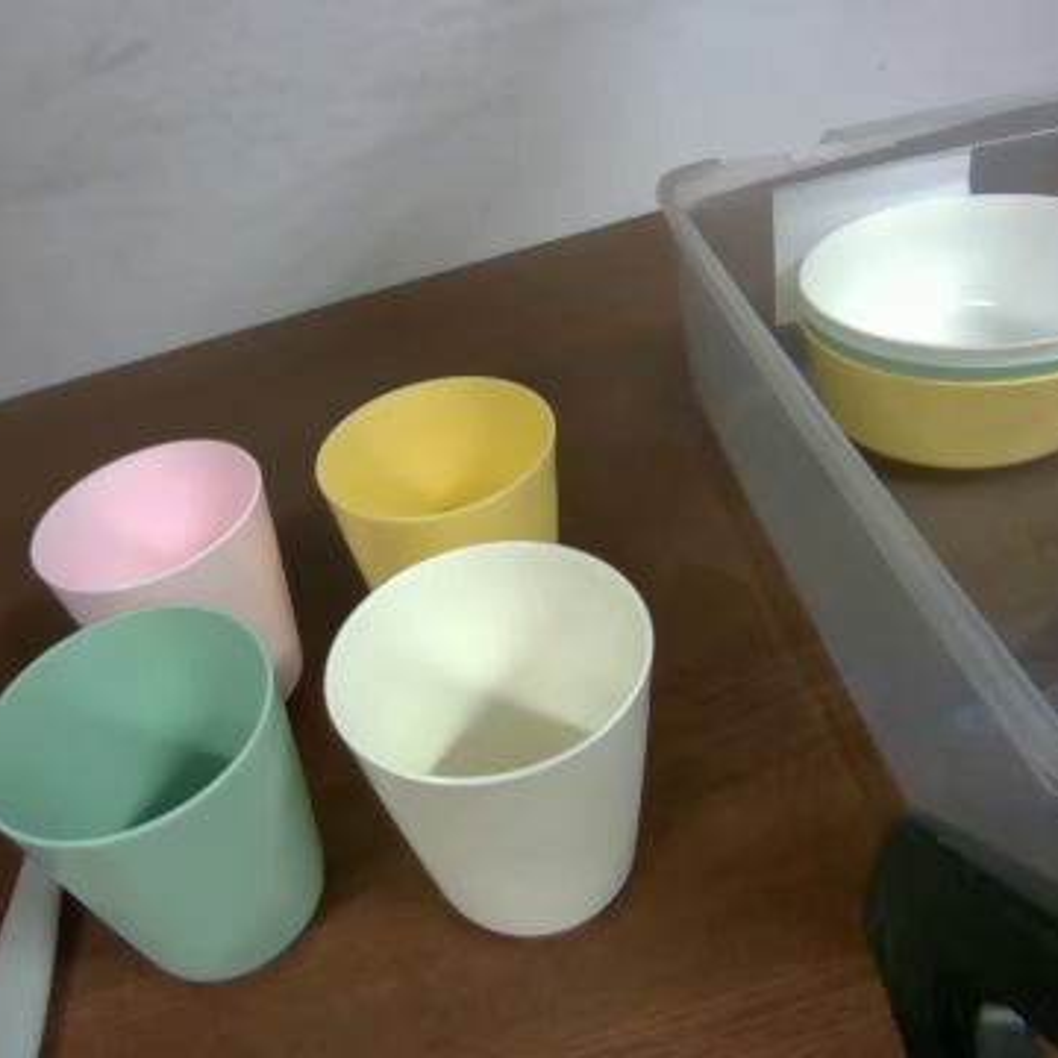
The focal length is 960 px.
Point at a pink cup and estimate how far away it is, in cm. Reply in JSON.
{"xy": [157, 539], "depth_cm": 34.1}
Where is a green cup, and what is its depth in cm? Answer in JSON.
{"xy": [142, 792], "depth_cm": 29.0}
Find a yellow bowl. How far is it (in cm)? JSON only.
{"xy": [953, 424], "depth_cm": 32.3}
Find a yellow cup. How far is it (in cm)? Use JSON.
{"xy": [436, 465], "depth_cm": 33.7}
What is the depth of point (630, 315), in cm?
51.6
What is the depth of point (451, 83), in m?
0.547
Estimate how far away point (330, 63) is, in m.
0.528
